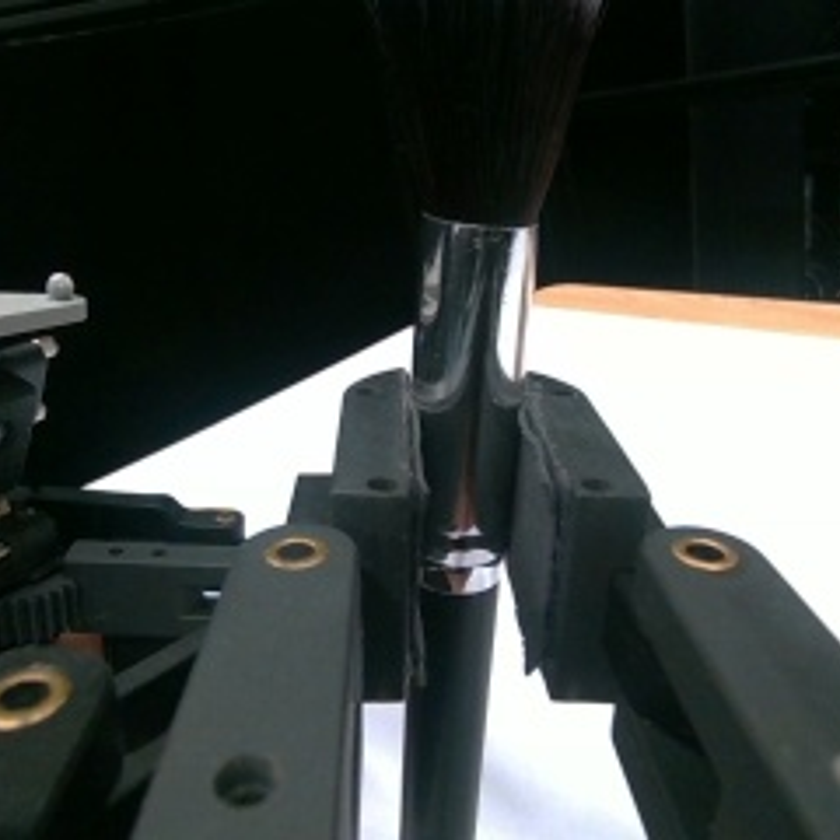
What does the silver ferrule near (477, 257) measure across? In cm, please. Return JSON. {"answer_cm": 1.2}
Figure out the length of the silver ferrule near (477, 257). In cm, please. Return JSON. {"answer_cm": 4.3}
distance camera the makeup brush near (484, 54)
In cm, please. Return JSON. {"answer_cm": 7.2}
